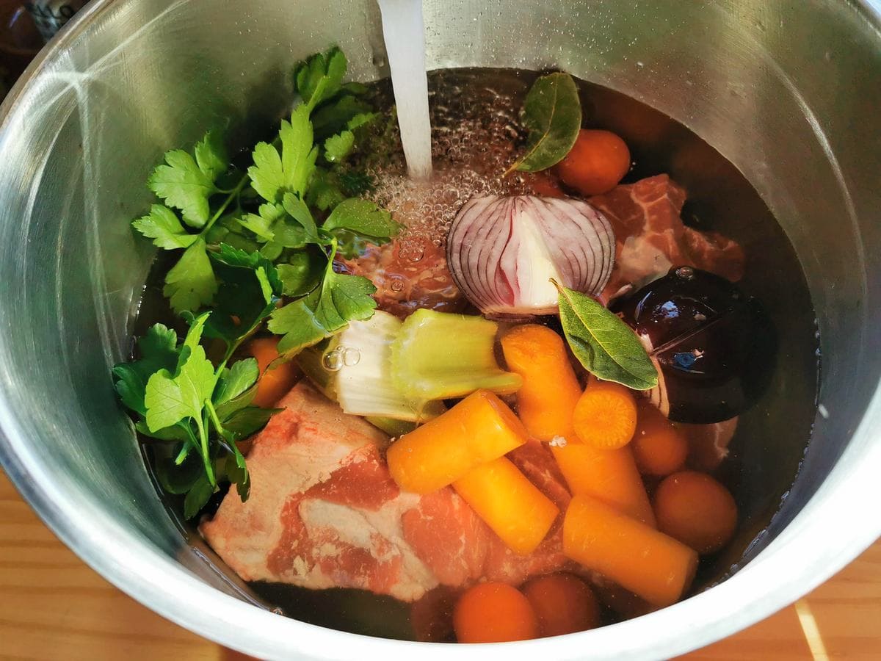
Hey, how wide's the celery stalk piece at (x=365, y=373) (centimeters)? Number only. 4.5
What does the green herb bunch at (x=251, y=274) measure lengthwise (centimeters)? Number only. 17.4
how far away is the green herb bunch at (x=251, y=274) from the camera in this shot
(Unit: centimeters) Number only. 32.9
For my lab report, what is the width of the green herb bunch at (x=251, y=274) (centimeters)? Number only. 9.3
how long the raw beef piece at (x=633, y=250) in real life
(Unit: centimeters) Number only. 15.6
Give an estimate of the distance between the raw beef piece at (x=633, y=250) and the celery stalk piece at (x=365, y=373). (Unit: centimeters) Number only. 11.9
